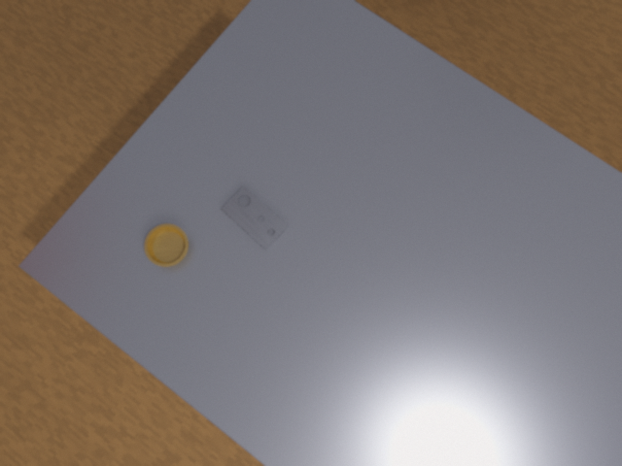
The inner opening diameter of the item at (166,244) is 6.3cm.
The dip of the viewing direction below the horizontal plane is 77°.
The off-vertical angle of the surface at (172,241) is 90°.
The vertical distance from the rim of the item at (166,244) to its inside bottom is 1.7cm.
